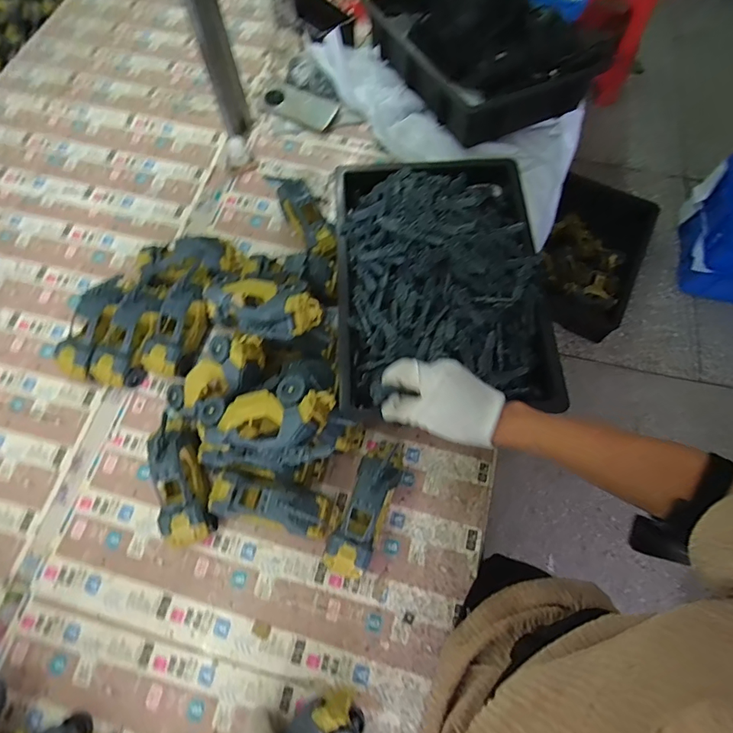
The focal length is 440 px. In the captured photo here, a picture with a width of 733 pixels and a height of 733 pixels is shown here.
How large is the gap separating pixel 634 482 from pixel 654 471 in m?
0.020

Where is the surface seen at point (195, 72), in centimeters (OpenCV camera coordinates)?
(-37.3, -64.1, 95.7)

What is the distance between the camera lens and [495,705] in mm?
287

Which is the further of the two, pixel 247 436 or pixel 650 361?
pixel 650 361

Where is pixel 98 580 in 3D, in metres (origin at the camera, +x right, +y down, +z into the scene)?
(-0.365, 0.292, 0.597)

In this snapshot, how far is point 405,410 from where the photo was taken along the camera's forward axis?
45.7 centimetres

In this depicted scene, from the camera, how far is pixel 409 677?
55.1 centimetres

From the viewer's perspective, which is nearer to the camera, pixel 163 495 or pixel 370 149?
pixel 163 495

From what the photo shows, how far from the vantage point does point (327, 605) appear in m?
0.581

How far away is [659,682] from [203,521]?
0.513 metres

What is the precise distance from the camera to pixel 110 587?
1.947 feet

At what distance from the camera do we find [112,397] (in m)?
0.692

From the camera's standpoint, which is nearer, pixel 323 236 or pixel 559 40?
pixel 323 236

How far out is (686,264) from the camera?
1.281 metres

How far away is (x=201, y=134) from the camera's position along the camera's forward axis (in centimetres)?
88.1

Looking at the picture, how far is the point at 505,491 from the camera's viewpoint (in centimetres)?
130.1

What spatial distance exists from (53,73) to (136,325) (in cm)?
71.3

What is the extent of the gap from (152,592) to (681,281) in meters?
1.554

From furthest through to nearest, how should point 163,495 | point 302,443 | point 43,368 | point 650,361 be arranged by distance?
1. point 650,361
2. point 43,368
3. point 163,495
4. point 302,443

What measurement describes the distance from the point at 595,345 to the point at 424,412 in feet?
3.793

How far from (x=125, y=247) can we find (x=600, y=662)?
2.869ft

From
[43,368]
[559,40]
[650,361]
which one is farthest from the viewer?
[650,361]

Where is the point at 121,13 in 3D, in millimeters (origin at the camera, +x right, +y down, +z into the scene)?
(-574, -829, 1029)
